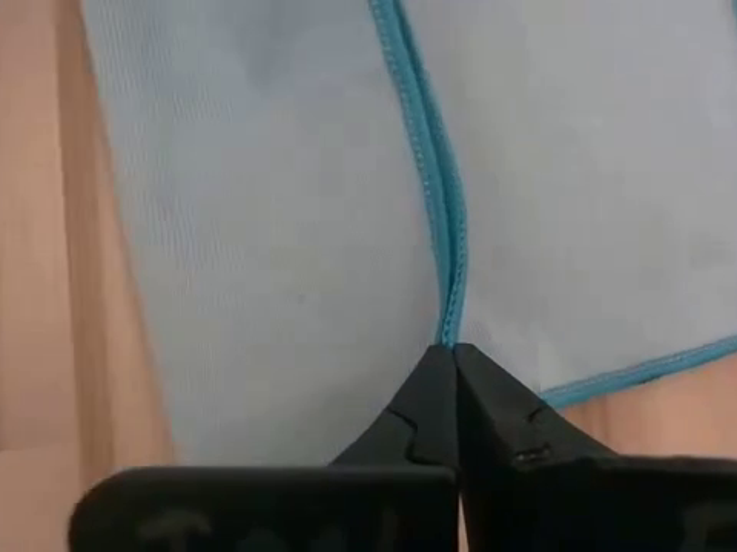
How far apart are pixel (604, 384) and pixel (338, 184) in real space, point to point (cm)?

10.9

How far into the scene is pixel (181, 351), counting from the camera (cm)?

13.5

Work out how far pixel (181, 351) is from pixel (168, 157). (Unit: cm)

5.5

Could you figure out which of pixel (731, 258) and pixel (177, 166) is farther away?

pixel (731, 258)

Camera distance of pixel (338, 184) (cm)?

15.3

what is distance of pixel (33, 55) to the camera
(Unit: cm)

14.1

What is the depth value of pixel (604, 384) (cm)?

16.1

